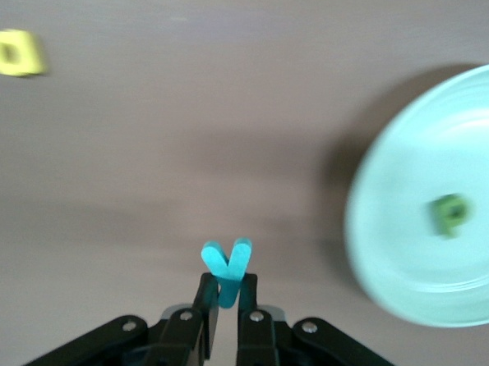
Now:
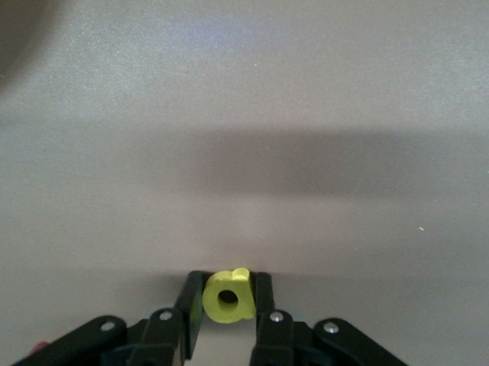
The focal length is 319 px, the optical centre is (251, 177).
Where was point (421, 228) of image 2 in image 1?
[179, 18]
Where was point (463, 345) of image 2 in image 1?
[217, 131]
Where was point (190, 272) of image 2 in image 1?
on the gripper
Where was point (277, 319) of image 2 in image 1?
on the gripper
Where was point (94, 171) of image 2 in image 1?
out of view
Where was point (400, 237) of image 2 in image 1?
[163, 24]
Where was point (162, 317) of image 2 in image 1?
on the gripper
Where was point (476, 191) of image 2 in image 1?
out of view
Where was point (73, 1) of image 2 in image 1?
out of view
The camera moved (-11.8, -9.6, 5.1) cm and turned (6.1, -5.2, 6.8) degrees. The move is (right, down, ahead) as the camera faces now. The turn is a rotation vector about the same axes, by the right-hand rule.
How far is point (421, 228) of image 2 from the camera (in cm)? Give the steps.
Match in image 1: (179, 18)
Lens distortion: small
Without the rotation = (179, 18) rotated by (-6.1, 5.2, -6.8) degrees = (196, 68)
Shift in x = 196 - 421 = -225 px
Pixels from centre = 196 - 251 = -55 px
Depth = (focal length * move right - pixels from centre * move ahead) / shift = (319 * (-11.8) - (-55) * 5.1) / (-225) = (-3764.2 - (-280.5)) / (-225) = -3483.7 / (-225) = 15.5 cm
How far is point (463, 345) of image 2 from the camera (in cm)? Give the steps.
Match in image 1: (217, 131)
Lens distortion: small
Without the rotation = (217, 131) rotated by (-6.1, 5.2, -6.8) degrees = (243, 168)
Shift in x = 243 - 463 = -220 px
Pixels from centre = 243 - 251 = -8 px
Depth = (focal length * move right - pixels from centre * move ahead) / shift = (319 * (-11.8) - (-8) * 5.1) / (-220) = (-3764.2 - (-40.8)) / (-220) = -3723.4 / (-220) = 16.9 cm
